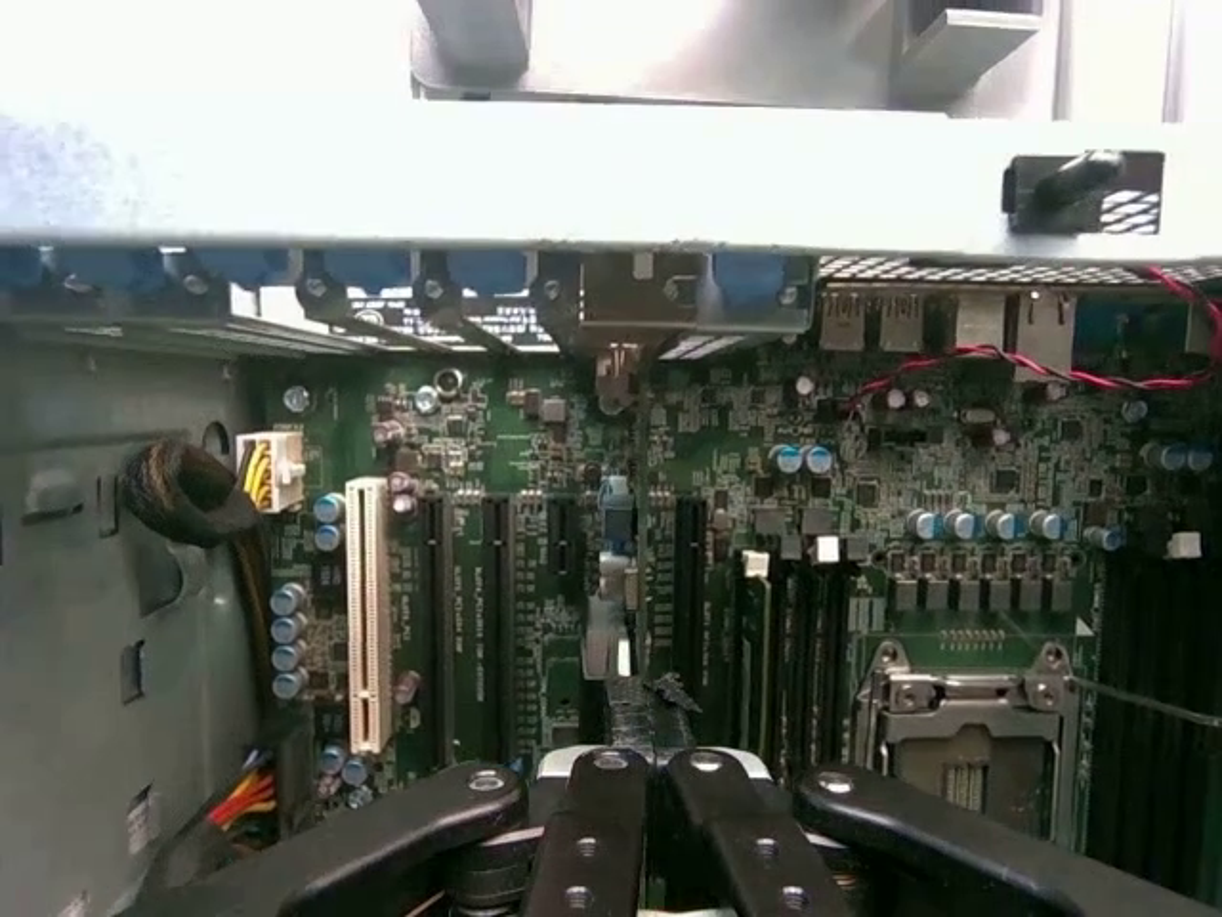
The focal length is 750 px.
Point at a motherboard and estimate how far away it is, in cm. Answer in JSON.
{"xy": [837, 543], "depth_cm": 22.8}
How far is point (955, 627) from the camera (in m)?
0.248
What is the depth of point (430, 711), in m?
0.244
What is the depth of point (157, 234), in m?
0.088
